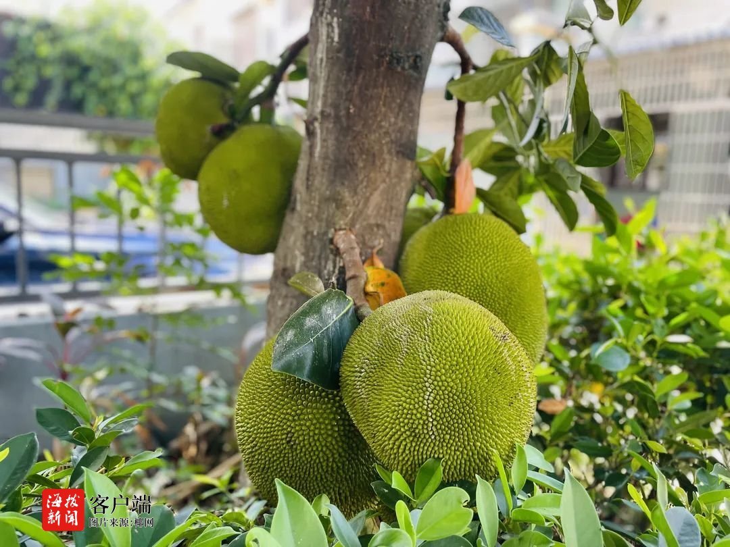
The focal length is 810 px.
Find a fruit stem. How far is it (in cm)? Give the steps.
Pixel: (459, 117)
Edge pixels: (448, 213), (458, 34)
Size in the image = √((458 - 448)² + (213 - 34)²) = 179 px
Real size ≈ 27.9 cm
Distance from the camera = focal length × real size / size in the image = 810 × 27.9 / 179 = 126.3 cm
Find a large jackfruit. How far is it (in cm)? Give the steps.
Pixel: (438, 385)
Edge pixels: (352, 336), (527, 435)
Size in the image = √((527 - 352)² + (435 - 336)²) = 201 px
Real size ≈ 22.1 cm
Distance from the camera = focal length × real size / size in the image = 810 × 22.1 / 201 = 89.1 cm
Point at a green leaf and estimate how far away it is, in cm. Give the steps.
Pixel: (316, 339)
Edge pixels: (297, 376), (341, 291)
Size in the image = √((341 - 297)² + (376 - 291)²) = 96 px
Real size ≈ 11.3 cm
Distance from the camera = focal length × real size / size in the image = 810 × 11.3 / 96 = 95.3 cm
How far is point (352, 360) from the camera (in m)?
0.945
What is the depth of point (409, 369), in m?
0.888
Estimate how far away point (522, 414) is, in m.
0.896
